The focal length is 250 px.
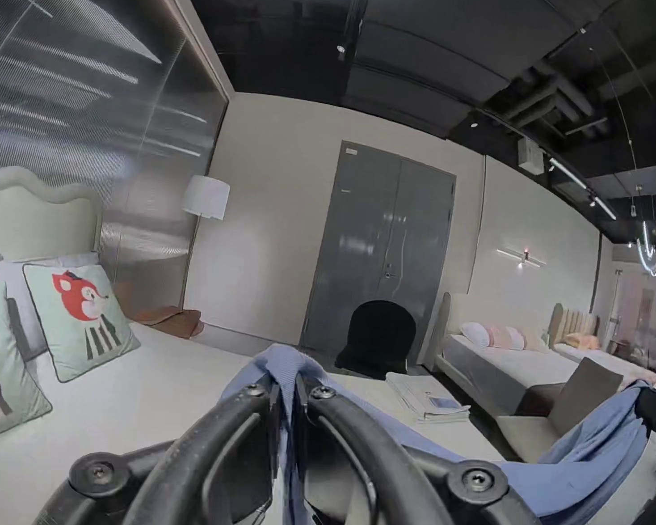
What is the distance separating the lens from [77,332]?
524 mm

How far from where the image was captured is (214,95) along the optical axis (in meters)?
2.140

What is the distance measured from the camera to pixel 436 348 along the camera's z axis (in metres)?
2.707

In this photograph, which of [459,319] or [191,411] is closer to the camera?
[191,411]

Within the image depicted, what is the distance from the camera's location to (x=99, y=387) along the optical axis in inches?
19.51

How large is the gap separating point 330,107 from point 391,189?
1.196 metres

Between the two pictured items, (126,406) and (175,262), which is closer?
(126,406)

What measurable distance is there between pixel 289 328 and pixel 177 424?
86.18 inches

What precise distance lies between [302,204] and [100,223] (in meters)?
1.944

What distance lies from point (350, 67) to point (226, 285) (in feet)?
8.358

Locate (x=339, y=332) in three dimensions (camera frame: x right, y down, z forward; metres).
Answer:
(0.137, 0.782, 2.764)

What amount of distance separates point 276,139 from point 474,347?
3018 mm

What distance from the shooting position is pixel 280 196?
8.554 feet

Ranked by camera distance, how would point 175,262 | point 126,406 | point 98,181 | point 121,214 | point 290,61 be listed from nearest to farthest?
point 126,406 → point 98,181 → point 121,214 → point 175,262 → point 290,61

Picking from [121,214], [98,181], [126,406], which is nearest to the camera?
[126,406]

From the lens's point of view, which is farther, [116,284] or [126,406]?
[116,284]

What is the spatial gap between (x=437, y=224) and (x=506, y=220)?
1.142m

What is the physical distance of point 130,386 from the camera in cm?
57.6

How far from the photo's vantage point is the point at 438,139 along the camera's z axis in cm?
277.2

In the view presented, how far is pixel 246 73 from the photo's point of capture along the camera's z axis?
2.539m

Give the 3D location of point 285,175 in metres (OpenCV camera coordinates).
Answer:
(-0.443, -0.935, 2.606)

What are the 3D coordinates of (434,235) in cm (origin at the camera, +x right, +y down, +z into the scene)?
(124.4, -31.1, 281.8)

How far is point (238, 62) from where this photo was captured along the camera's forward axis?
99.31 inches
